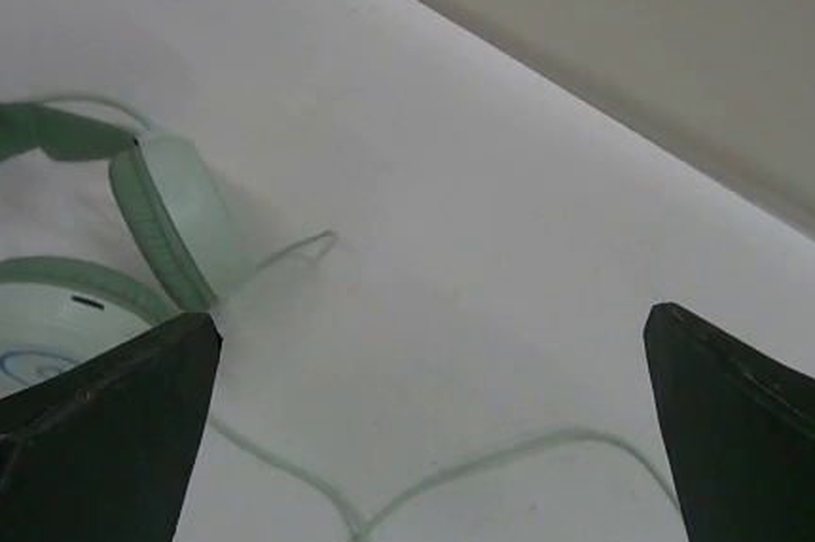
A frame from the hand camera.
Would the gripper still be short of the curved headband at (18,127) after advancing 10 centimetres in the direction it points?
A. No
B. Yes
B. Yes
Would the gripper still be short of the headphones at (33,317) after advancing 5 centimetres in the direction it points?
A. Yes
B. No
A. Yes
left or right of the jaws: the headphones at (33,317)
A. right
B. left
B. left
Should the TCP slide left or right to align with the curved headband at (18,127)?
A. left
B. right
A. left
